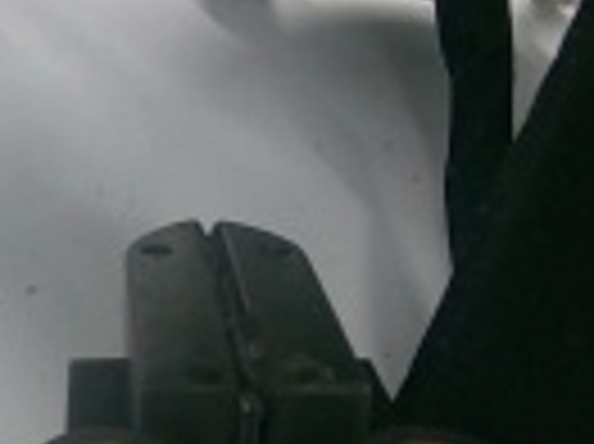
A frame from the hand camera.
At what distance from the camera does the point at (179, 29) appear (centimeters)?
16.1 cm

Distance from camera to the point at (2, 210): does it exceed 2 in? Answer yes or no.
yes

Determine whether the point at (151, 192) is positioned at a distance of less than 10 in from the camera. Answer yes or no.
yes

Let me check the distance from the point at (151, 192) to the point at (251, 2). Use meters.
0.044 m

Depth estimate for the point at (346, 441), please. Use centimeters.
7.5 cm

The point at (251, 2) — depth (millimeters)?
169 mm

